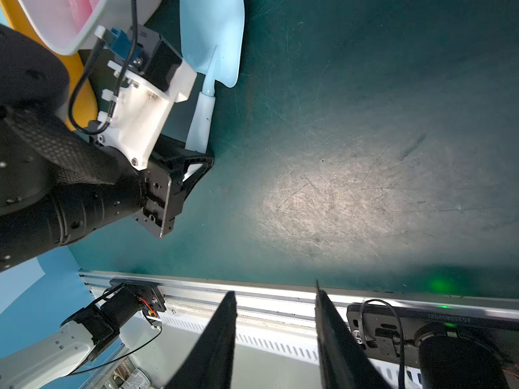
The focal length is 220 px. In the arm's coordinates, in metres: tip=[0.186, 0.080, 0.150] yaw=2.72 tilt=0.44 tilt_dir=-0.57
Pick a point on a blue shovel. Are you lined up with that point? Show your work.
Blue shovel: at (211, 36)
Going straight down, the gripper lands at: (334, 185)
Gap right in the picture ≈ -0.130 m
Gap up in the picture ≈ 0.125 m
Picture right, in the arm's axes = (cos(yaw), sin(yaw)) = (cos(2.72), sin(2.72)) = (-0.912, 0.409)
Picture up, in the arm's axes = (-sin(yaw), cos(yaw)) = (-0.409, -0.912)
Move = gap right × picture right + gap up × picture up = -0.130 × (-0.912, 0.409) + 0.125 × (-0.409, -0.912) = (0.067, -0.167) m
Goal = tip + move = (0.186, 0.080) + (0.067, -0.167) = (0.253, -0.087) m
Distance to move = √(0.067² + (-0.167)²) = 0.180 m
Lined up (within 0.02 m)? 0.180 ≥ 0.02, so no
